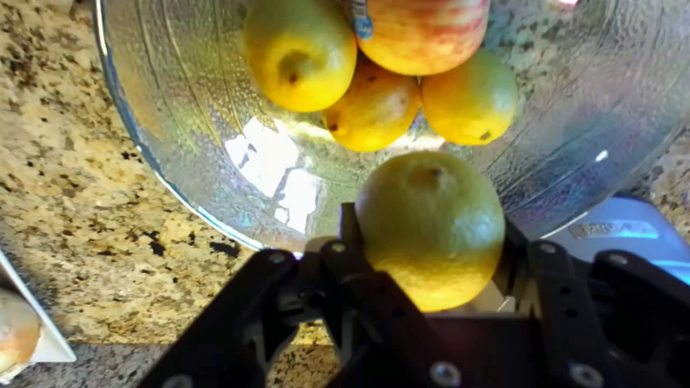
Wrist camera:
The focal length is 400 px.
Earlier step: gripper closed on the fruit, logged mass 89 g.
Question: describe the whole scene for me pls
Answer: A black gripper is holding a yellow-green, lemon-like fruit near the rim of a clear textured bowl. The bowl has an apple and some smaller yellow and orange fruits in it, and it sits on a speckled stone counter. Part of a white container shows at the left and a grey-blue object at the right.

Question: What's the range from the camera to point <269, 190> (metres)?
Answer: about 0.275 m

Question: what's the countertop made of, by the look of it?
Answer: It looks like speckled granite or a similar stone.

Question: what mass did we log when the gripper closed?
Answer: 89 g

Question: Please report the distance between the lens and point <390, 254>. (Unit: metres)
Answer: about 0.130 m

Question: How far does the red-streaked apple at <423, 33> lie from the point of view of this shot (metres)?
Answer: about 0.187 m

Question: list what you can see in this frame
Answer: A clear bowl, an apple, several yellow and yellow-orange fruits, a black gripper, a speckled counter, a grey-blue object at the right, and part of a white container with a round, pale brown item at the left.

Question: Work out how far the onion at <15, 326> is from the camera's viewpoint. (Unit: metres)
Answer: about 0.361 m

